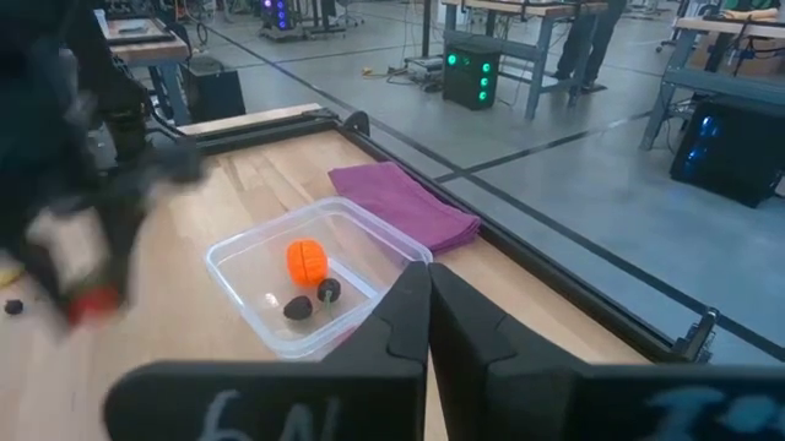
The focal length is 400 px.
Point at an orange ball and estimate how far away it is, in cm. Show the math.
Location: (307, 256)
Edge pixels: (307, 240), (307, 286)
Size in pixels = 286 - 240 = 46 px
Actual size: about 4.8 cm
Depth = focal length * actual size / size in pixels = 400 * 4.8 / 46 = 41.7 cm
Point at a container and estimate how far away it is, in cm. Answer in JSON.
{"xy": [369, 250], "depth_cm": 47.7}
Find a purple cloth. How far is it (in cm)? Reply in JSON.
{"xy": [374, 185], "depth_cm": 60.0}
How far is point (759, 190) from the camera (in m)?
2.246
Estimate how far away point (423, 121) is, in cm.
328.1
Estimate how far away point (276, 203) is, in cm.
58.6
